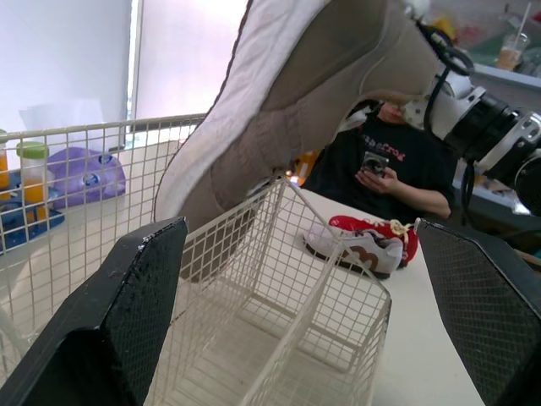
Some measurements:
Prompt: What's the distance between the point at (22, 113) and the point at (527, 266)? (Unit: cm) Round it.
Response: 59 centimeters

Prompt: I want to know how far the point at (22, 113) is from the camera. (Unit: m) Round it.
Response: 0.47 meters

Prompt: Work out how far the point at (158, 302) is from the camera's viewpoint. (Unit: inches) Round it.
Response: 3 inches

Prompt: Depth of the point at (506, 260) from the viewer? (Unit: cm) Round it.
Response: 7 centimeters

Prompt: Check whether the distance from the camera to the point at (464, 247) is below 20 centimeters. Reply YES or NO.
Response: YES

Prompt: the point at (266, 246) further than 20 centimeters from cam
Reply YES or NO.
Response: YES

